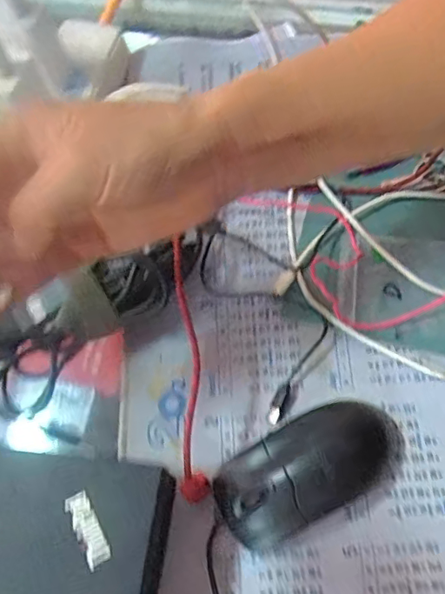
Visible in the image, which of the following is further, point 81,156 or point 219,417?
point 219,417

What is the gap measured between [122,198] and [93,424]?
32.8cm

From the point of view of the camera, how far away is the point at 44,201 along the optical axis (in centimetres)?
21.3

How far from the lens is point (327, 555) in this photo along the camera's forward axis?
11.87 inches

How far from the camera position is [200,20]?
19.33 inches

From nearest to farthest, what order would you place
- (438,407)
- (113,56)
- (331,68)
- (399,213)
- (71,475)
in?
1. (331,68)
2. (71,475)
3. (438,407)
4. (399,213)
5. (113,56)

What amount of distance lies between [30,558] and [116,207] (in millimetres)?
174

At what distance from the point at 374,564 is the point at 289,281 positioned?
0.180 meters

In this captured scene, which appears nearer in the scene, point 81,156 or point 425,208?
point 81,156

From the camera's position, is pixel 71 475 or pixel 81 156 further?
pixel 71 475

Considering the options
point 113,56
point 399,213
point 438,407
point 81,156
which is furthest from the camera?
point 113,56

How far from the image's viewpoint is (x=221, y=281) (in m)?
0.379

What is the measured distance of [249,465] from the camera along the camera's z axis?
0.303m

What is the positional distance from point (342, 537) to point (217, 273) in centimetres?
18.9

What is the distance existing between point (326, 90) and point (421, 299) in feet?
0.537

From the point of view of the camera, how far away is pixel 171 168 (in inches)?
8.58

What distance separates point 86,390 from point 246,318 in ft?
0.726

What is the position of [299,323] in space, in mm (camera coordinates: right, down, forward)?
(51, 17, 355)

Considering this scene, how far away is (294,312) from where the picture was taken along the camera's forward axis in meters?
0.359

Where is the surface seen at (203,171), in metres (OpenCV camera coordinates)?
(-0.007, -0.051, 0.228)

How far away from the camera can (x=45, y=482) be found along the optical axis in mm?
280

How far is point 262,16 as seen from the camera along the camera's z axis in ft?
1.537

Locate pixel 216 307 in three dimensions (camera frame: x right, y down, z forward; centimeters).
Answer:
(-0.4, 0.7, 37.0)
